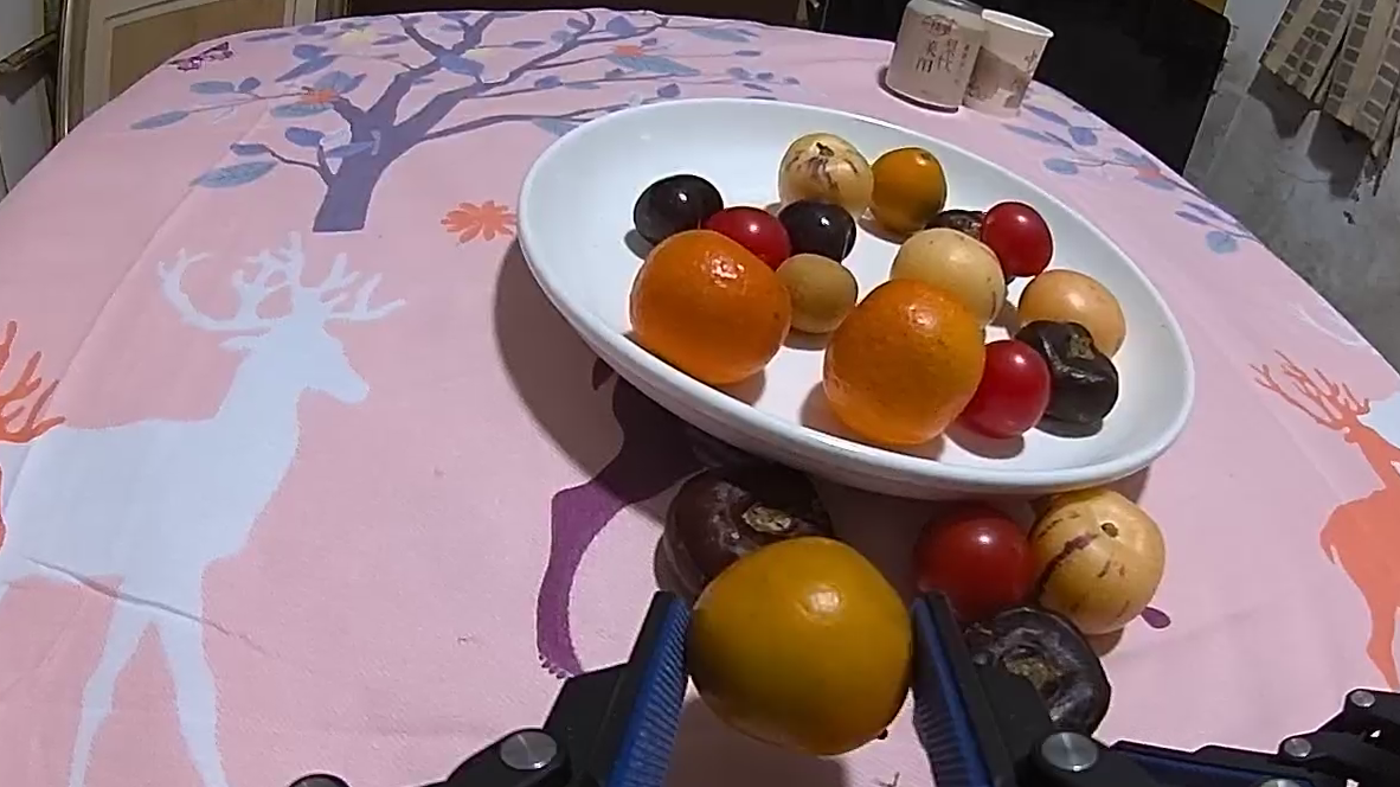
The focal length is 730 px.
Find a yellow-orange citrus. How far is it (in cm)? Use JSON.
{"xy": [802, 645], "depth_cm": 10.6}
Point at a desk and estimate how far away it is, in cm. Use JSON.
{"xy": [216, 485], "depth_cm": 15.0}
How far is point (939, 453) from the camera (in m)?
0.216
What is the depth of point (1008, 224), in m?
0.264
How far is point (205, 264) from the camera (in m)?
0.206
